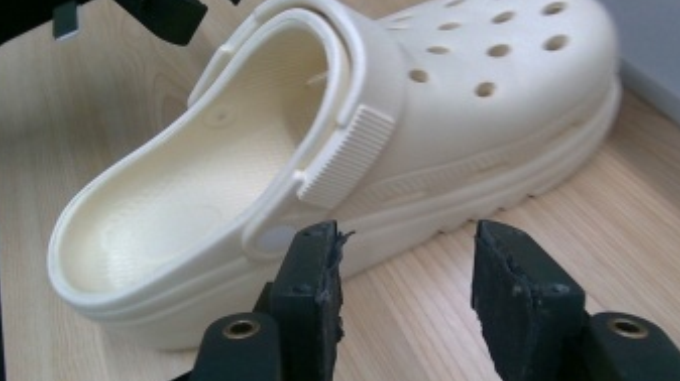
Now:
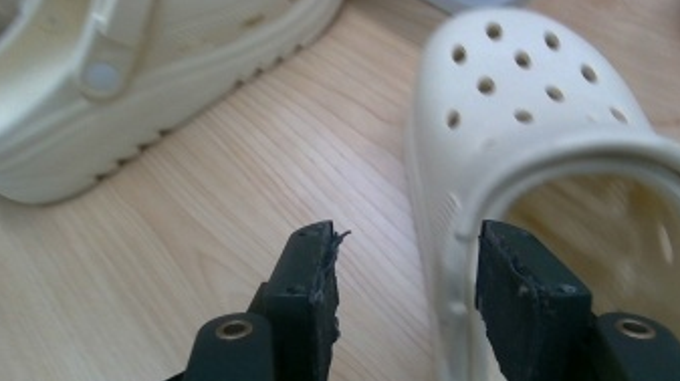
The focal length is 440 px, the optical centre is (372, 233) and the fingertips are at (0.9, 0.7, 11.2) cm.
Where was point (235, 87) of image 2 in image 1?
[431, 238]
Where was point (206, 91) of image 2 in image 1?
[395, 244]
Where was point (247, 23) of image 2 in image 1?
[481, 169]
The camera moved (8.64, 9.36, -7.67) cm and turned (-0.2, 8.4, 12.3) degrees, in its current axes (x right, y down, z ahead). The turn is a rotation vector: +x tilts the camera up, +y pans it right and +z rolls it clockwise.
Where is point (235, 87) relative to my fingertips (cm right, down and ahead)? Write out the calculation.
Match in image 1: (431, 238)
Lens distortion: small
Without the rotation = (431, 238) rotated by (0.2, -8.4, -12.3) degrees = (366, 231)
Shift in y = 231 - 87 = 144 px
Pixels from centre = 231 - 233 = -2 px
Depth = (focal length · move down - pixels from centre · move ahead) / shift = (440 · 9.36 - (-2) · (-7.67)) / 144 = (4118.4 - 15.34) / 144 = 4103.06 / 144 = 28.5 cm
Right of the camera = (x - centre x) · depth / focal length = (235 - 372) · 28.5 / 440 = -8.9 cm
Down from the camera = (y - centre y) · depth / focal length = (87 - 233) · 28.5 / 440 = -9.5 cm
From the fingertips = (right, down, depth) - fingertips = (-8.9, -9.5, 28.5) - (0.9, 0.7, 11.2) = (-9.8, -10.2, 17.3) cm
Between the fingers? no
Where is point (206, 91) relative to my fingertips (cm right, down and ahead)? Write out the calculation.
Match in image 1: (395, 244)
Lens distortion: small
Without the rotation = (395, 244) rotated by (0.2, -8.4, -12.3) degrees = (333, 244)
Shift in y = 244 - 91 = 153 px
Pixels from centre = 244 - 233 = 11 px
Depth = (focal length · move down - pixels from centre · move ahead) / shift = (440 · 9.36 - 11 · (-7.67)) / 153 = (4118.4 - (-84.37)) / 153 = 4202.77 / 153 = 27.5 cm
Right of the camera = (x - centre x) · depth / focal length = (206 - 372) · 27.5 / 440 = -10.4 cm
Down from the camera = (y - centre y) · depth / focal length = (91 - 233) · 27.5 / 440 = -8.9 cm
From the fingertips = (right, down, depth) - fingertips = (-10.4, -8.9, 27.5) - (0.9, 0.7, 11.2) = (-11.3, -9.6, 16.3) cm
Between the fingers? no
